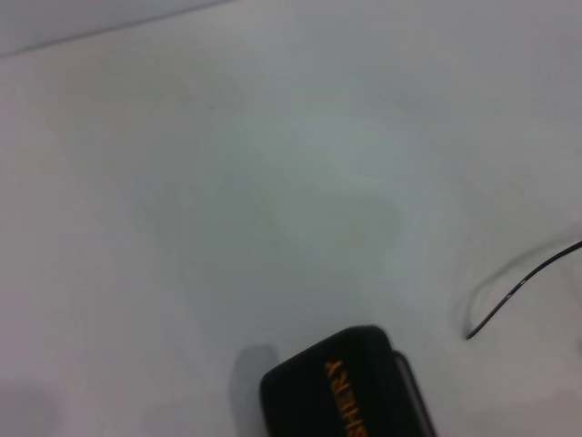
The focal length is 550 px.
1. Tell me which of point (63, 149) and point (573, 122) sits nearer to the lens.
point (63, 149)
2. Report the depth value at point (104, 301). A rough figure will do. Say it as you would aloud.
twenty-seven centimetres
3. Quick one: depth of point (319, 111)? A rough figure will do. Say it as you would aloud.
thirty-seven centimetres
4. which of point (252, 25) and point (513, 52) does the camera see from farther away
point (513, 52)
